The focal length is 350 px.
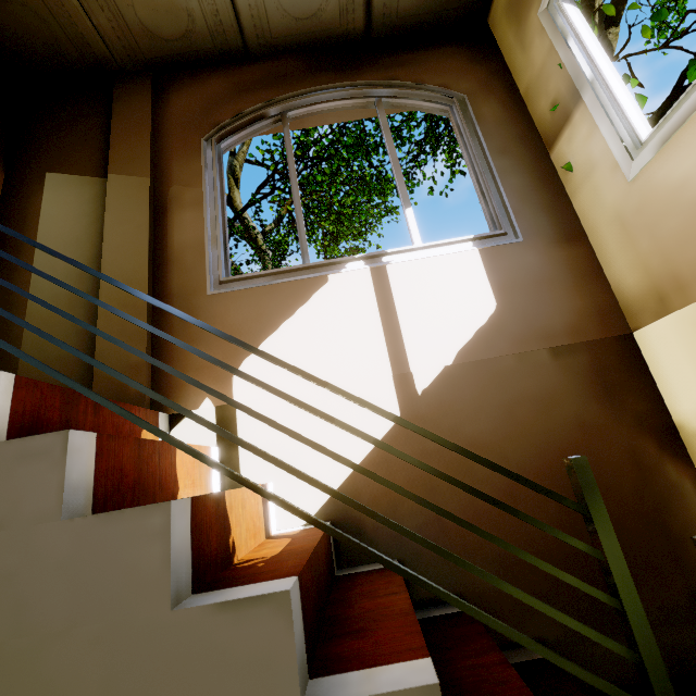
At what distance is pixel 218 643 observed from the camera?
2.49ft

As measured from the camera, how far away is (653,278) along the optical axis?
70.4 inches

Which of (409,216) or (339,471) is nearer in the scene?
(339,471)

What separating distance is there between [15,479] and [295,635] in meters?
0.80

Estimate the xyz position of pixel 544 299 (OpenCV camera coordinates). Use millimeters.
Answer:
(1160, -286, 2057)

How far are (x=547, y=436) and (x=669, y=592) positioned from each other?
0.80 metres

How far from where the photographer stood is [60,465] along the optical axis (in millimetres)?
893

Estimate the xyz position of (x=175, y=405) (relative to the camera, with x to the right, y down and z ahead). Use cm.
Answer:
(-48, 16, 98)

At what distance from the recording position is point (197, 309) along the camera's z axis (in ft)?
7.01

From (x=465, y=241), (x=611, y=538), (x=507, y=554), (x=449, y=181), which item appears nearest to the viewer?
(x=611, y=538)

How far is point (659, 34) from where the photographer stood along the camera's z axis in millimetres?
11484

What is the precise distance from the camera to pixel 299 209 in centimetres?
239

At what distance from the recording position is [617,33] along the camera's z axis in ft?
27.1

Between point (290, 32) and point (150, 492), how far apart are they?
3.34m

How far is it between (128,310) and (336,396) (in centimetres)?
136

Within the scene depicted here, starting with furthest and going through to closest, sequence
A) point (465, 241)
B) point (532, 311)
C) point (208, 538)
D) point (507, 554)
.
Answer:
point (465, 241) → point (532, 311) → point (507, 554) → point (208, 538)

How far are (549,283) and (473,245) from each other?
0.51m

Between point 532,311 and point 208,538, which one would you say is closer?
point 208,538

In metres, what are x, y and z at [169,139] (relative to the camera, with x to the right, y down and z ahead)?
(-1.34, -1.55, 2.60)

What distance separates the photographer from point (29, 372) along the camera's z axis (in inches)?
80.8

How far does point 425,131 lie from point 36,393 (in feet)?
40.0

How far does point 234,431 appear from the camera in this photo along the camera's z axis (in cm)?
189

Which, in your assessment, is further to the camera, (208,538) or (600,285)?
(600,285)
